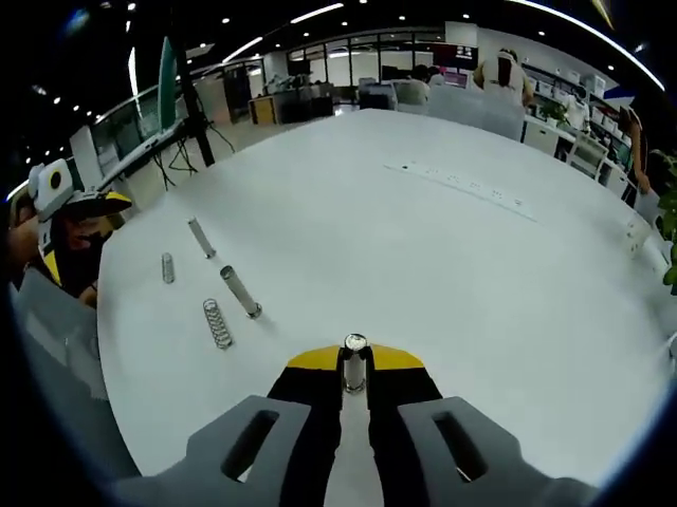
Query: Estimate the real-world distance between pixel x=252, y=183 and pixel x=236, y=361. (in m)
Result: 0.339 m
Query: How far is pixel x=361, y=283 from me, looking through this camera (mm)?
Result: 208 mm
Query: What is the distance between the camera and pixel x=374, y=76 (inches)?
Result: 163.6 in
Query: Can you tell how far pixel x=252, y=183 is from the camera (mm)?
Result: 392 mm
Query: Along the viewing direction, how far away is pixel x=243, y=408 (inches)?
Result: 2.0 in
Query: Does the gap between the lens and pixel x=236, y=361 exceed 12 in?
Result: nope
